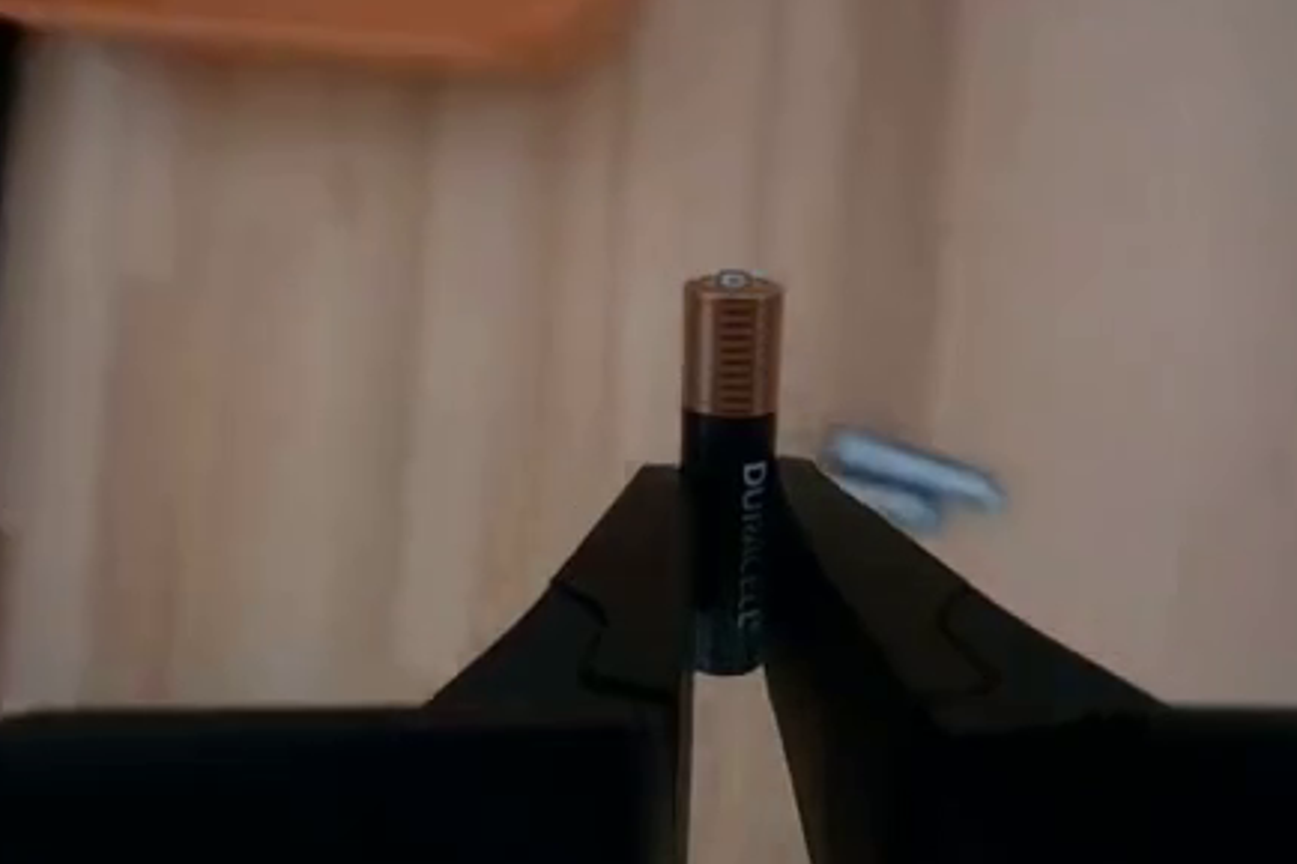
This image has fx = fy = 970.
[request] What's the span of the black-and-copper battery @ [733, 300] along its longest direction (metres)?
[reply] 0.040 m
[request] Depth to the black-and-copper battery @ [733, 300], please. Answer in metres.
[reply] 0.095 m
